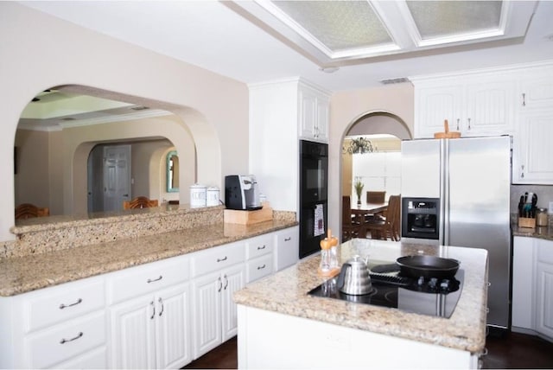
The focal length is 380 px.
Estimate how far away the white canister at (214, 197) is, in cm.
360.4
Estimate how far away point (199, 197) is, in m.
3.518
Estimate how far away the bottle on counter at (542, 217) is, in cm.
345.5
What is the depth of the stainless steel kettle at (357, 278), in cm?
148.6
